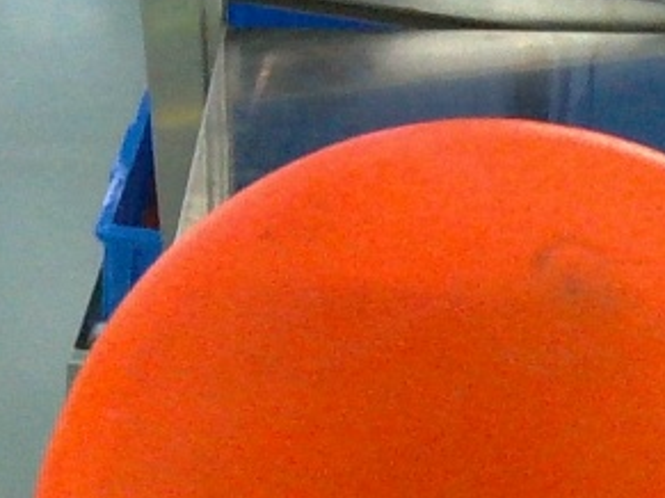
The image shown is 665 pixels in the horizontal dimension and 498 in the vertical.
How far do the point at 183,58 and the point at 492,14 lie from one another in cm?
25.3

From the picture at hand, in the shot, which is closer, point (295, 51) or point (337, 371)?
point (337, 371)

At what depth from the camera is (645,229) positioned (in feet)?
0.246

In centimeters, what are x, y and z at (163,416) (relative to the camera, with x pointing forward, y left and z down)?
(7.2, 1.3, 1.3)

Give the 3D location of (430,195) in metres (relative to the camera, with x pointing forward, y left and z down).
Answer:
(0.077, -0.008, -0.005)

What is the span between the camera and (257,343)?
0.237ft

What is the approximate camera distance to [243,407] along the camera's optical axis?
71 mm

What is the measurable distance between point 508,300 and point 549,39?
688 mm

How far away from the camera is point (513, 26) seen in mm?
745

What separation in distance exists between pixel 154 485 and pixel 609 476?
0.110 feet

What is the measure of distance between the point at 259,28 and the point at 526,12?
0.218 metres

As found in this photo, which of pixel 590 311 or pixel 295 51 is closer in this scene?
pixel 590 311

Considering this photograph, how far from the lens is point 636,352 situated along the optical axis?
0.230ft

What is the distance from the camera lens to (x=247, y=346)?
2.84 inches

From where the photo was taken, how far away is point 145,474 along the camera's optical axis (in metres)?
0.071

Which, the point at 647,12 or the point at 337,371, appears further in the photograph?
the point at 647,12

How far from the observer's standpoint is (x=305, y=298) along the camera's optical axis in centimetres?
7.3

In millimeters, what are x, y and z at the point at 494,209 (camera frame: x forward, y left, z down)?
(76, -13, -3)

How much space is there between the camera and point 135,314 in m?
0.077

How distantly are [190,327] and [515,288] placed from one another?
26mm
